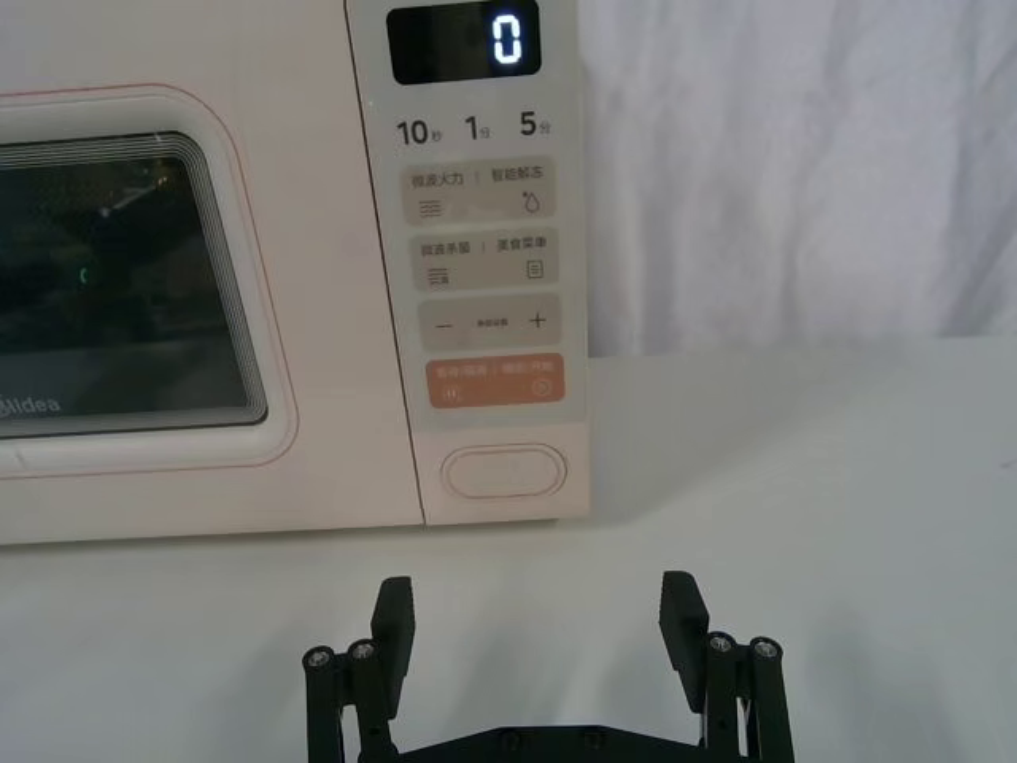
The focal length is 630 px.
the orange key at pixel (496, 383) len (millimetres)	59
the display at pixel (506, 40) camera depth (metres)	0.22
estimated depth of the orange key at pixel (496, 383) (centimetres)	27
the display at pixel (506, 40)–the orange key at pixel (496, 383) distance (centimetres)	13
